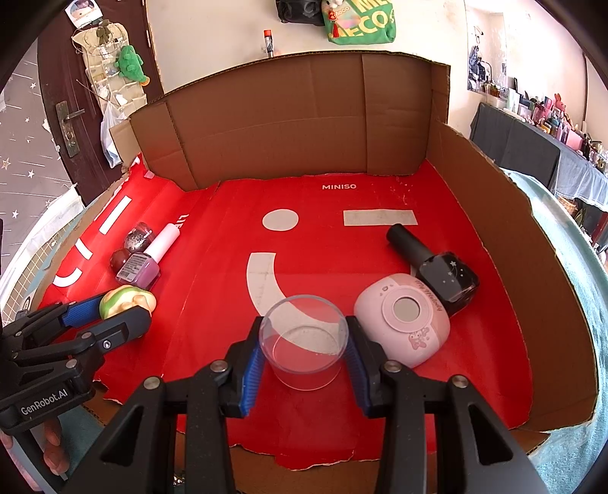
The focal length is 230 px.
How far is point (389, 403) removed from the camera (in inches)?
2.45

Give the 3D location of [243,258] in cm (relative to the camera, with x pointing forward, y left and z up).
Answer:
(17.5, 4.7, 0.4)

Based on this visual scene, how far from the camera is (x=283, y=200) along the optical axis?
223 millimetres

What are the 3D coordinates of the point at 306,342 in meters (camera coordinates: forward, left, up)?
(0.093, -0.001, -0.033)

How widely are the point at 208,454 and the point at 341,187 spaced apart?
0.770 ft

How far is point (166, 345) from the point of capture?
13.0 cm

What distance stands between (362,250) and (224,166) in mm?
190

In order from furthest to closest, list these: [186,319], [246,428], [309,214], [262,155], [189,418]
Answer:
1. [262,155]
2. [309,214]
3. [186,319]
4. [246,428]
5. [189,418]

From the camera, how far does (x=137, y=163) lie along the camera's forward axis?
0.219 meters

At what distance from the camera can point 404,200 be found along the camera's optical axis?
0.206 meters

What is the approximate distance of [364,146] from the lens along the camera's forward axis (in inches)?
8.44

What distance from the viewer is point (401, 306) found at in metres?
0.107

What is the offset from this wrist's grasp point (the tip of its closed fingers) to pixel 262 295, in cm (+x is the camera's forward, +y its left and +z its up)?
(2.1, 2.9, 1.6)

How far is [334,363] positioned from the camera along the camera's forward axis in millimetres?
91

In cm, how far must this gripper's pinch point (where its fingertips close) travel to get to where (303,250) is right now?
6.6

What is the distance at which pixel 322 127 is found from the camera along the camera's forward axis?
0.204 meters

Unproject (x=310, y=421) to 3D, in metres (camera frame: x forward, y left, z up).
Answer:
(0.096, -0.003, -0.078)

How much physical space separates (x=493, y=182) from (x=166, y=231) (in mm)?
263

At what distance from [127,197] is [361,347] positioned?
0.294 meters

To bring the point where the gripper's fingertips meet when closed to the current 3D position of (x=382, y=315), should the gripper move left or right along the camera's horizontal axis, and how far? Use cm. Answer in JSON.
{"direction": "right", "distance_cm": 3.6}

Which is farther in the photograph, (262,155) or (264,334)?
(262,155)

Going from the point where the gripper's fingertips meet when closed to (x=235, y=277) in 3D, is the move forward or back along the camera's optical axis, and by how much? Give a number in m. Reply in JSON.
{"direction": "forward", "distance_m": 0.034}

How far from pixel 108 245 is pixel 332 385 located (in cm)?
24.9

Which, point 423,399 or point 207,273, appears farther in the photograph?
point 207,273

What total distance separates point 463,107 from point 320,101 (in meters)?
1.335

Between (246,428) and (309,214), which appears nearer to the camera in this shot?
(246,428)

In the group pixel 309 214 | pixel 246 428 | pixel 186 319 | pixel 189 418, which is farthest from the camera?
pixel 309 214
